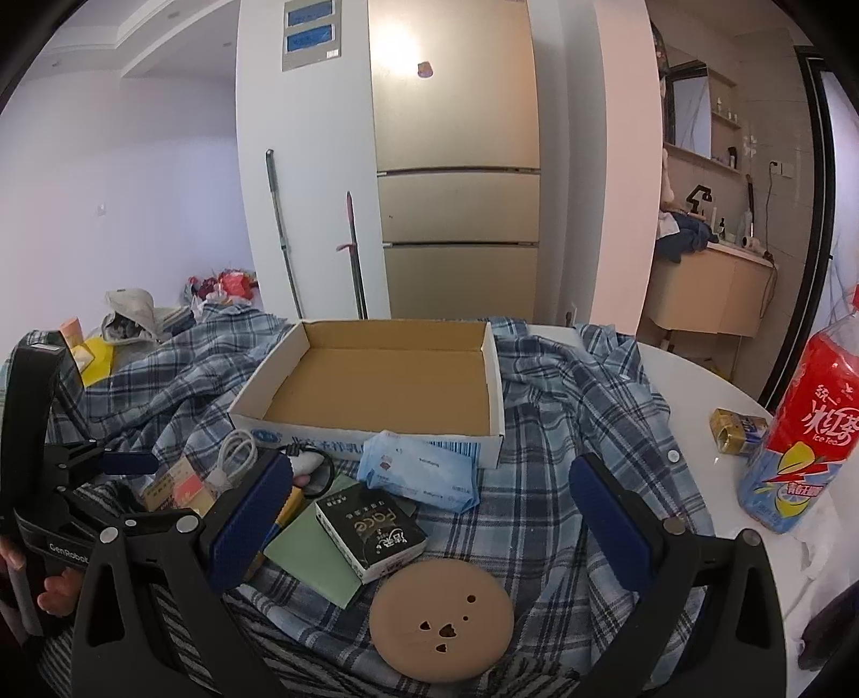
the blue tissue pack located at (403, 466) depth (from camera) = 21 centimeters
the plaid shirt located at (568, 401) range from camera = 30 centimeters
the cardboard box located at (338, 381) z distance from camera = 36 centimeters
